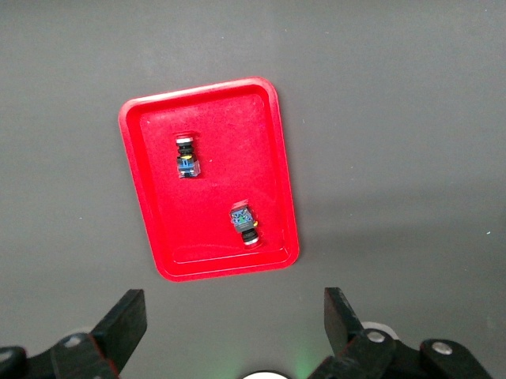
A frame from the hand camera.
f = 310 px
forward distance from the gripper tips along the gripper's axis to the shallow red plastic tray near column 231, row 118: 37.4 cm
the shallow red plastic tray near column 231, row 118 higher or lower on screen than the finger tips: higher
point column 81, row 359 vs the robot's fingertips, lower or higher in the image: lower
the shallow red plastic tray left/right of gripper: left
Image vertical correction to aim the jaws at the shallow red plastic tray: up
